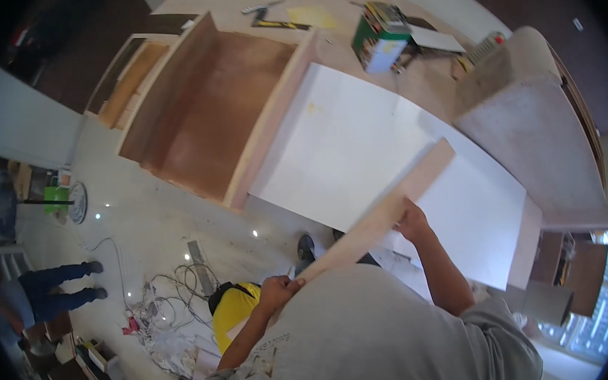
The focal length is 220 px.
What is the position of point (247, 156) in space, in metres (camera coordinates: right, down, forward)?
(-0.129, -0.077, 0.491)

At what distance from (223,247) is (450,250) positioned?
4.119 feet

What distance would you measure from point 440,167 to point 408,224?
227 mm

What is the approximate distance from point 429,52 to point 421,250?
0.796m

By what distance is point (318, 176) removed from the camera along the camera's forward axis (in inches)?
25.22

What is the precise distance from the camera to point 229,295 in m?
0.983

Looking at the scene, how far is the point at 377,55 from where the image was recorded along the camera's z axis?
591 mm

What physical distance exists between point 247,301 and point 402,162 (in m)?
0.876

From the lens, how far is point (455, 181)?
598 mm

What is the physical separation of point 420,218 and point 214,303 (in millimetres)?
1080

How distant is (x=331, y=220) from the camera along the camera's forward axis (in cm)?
61.2

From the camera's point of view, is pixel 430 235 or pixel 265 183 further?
pixel 265 183

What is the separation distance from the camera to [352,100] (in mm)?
663

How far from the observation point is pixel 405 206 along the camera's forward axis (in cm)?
57.6

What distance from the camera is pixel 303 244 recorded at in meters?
1.337

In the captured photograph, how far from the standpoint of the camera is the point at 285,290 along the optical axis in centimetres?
51.5

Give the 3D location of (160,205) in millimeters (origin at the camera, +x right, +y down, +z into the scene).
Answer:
(-1010, 102, 1318)

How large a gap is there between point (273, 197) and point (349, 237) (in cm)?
23.7

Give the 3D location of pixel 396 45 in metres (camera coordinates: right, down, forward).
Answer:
(0.277, -0.445, 0.528)
